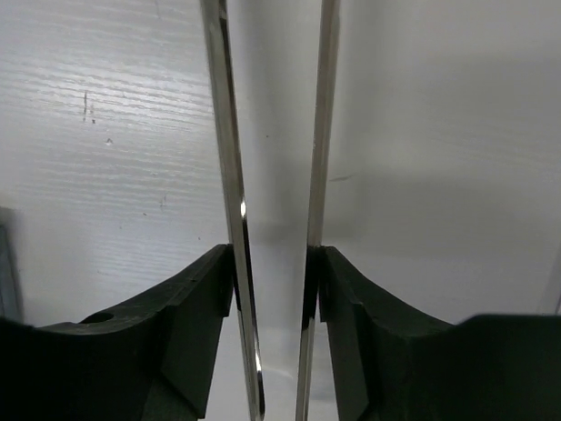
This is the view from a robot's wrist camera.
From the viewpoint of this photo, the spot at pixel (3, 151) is 170 mm away.
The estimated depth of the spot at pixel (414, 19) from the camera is 145 mm.
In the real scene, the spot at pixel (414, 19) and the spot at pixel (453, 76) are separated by 29 mm, point to point.
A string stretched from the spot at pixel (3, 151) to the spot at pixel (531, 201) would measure 251 mm.
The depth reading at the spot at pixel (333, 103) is 156 mm.
